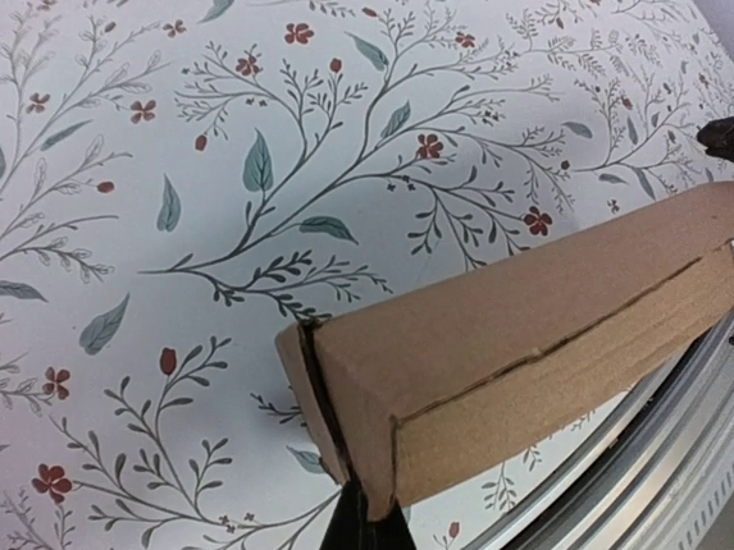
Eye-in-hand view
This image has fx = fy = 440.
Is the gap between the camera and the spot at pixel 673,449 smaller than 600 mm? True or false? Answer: true
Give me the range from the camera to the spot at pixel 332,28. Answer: 21.9 cm from the camera.
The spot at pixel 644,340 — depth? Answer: About 12.2 cm from the camera.
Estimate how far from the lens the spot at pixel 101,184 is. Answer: About 17.3 cm.
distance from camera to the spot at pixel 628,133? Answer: 27.1 cm.
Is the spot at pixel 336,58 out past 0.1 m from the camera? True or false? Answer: true
